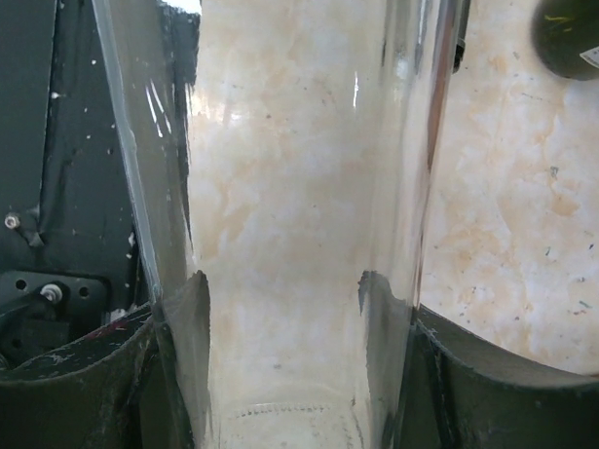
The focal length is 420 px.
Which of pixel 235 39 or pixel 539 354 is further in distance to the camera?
pixel 539 354

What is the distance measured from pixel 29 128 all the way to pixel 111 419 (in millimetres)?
264

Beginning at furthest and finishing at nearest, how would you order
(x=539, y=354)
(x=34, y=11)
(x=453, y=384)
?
(x=539, y=354) > (x=34, y=11) > (x=453, y=384)

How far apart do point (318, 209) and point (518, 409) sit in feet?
0.802

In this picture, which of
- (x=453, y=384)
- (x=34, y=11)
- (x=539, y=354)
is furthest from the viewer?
(x=539, y=354)

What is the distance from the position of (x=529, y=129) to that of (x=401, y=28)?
0.378ft

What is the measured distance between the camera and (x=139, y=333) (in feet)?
0.300

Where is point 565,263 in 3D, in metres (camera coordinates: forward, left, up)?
(0.308, -0.196, -0.029)

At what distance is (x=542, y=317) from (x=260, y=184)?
0.755 feet

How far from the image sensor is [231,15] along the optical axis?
0.274 metres

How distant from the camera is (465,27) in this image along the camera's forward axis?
27.4 cm

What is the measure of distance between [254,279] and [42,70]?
0.624 feet

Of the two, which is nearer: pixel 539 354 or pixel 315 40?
pixel 315 40

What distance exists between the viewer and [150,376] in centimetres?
8.2

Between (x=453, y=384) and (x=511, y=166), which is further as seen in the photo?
(x=511, y=166)

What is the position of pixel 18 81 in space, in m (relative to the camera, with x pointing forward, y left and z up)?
(0.263, 0.177, 0.091)

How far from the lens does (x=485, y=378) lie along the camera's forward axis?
6.2cm

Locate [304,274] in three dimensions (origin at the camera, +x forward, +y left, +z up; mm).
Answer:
(291, -3, -34)

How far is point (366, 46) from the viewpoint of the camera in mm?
282

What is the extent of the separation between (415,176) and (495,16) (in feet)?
0.401

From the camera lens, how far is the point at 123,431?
6.9 centimetres

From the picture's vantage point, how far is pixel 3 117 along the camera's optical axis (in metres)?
0.265

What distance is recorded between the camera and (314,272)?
29.2 cm
